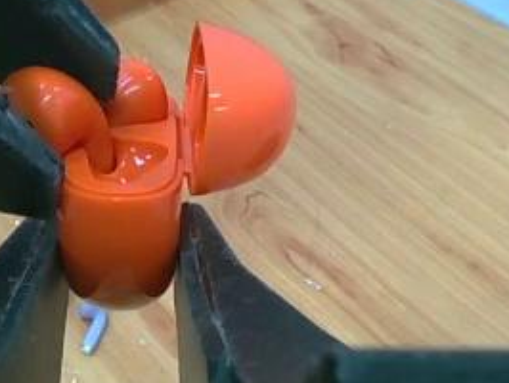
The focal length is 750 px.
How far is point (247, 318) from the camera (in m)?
0.090
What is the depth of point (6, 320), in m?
0.089
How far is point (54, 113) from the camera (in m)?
0.117
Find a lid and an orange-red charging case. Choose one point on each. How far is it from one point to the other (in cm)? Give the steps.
Lid: at (238, 106), depth ≈ 11.3 cm
Orange-red charging case: at (119, 196), depth ≈ 11.3 cm
Offset in the image plane ≈ 2.3 cm
Depth offset = 11.3 - 11.3 = 0.0 cm
Distance = √(offset in the image plane² + depth offset²) = √(2.3² + 0.0²) = 2.3 cm
